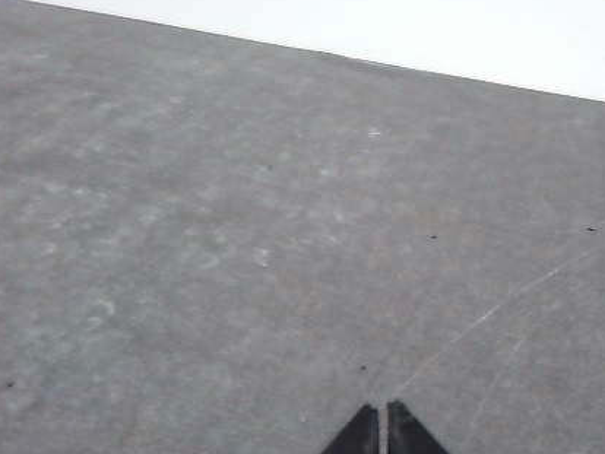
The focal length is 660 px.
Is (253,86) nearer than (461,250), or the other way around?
(461,250)

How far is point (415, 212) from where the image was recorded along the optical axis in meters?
0.433

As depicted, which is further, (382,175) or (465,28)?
(465,28)

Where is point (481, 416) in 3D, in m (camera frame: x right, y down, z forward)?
(0.077, 0.083, 0.277)

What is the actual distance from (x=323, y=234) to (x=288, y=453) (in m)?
0.168

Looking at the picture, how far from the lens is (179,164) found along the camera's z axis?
0.470 metres

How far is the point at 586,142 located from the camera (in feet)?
1.846

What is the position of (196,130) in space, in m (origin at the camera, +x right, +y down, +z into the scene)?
(-0.079, -0.073, 0.522)

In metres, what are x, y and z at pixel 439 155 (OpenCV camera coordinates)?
(0.108, -0.057, 0.517)

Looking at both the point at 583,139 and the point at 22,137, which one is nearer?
the point at 22,137

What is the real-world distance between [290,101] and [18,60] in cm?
24.0

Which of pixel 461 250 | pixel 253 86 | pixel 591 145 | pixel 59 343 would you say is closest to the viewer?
pixel 59 343

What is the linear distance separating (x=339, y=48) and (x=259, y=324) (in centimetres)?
46.9

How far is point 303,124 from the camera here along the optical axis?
0.550m

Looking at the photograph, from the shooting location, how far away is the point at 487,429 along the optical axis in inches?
10.66

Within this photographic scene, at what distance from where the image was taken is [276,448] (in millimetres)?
259

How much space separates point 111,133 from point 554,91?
1.442 ft

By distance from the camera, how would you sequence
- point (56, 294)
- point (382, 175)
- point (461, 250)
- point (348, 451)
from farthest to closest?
point (382, 175) > point (461, 250) > point (56, 294) > point (348, 451)

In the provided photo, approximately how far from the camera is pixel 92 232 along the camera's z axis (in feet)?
1.271

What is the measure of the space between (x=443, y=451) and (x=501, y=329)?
24.5 centimetres

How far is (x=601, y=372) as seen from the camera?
304 millimetres

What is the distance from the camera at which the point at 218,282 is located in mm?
353

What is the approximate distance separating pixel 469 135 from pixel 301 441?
0.369 meters
